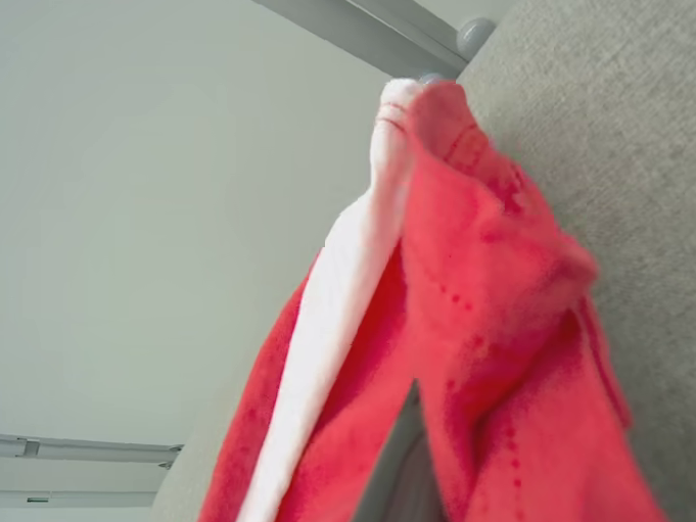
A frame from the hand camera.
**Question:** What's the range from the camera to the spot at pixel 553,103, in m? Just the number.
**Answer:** 0.152

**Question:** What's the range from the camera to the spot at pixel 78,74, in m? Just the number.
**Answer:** 0.519

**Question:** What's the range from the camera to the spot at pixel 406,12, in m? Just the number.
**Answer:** 0.471

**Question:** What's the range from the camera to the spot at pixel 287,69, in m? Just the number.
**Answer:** 0.518

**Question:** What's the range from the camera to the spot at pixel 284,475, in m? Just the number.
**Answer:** 0.156

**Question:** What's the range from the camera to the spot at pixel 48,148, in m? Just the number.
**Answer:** 0.583

